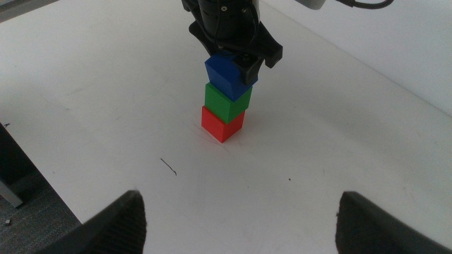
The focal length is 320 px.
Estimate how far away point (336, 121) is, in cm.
57.2
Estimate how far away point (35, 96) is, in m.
0.543
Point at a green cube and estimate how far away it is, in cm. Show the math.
Position in the image: (227, 109)
Endpoints: (205, 101), (247, 106)
Size in the image = sqrt((247 - 205)**2 + (106 - 101)**2) = 42 px
True size ~ 6.5 cm
Depth = focal length * true size / size in the image = 320 * 6.5 / 42 = 49.5 cm
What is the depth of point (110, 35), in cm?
65.4
